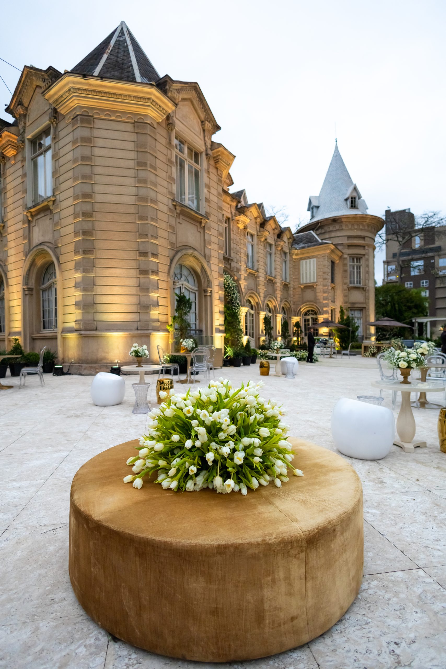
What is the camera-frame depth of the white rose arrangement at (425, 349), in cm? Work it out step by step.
Opposite edges: (412, 348), (434, 348)
Physical size across the view ≈ 27.6 cm
Size in the image = 434 - 412 = 22 px
Focal length ≈ 360 px
Distance = focal length · physical size / size in the image = 360 · 27.6 / 22 = 451.6 cm
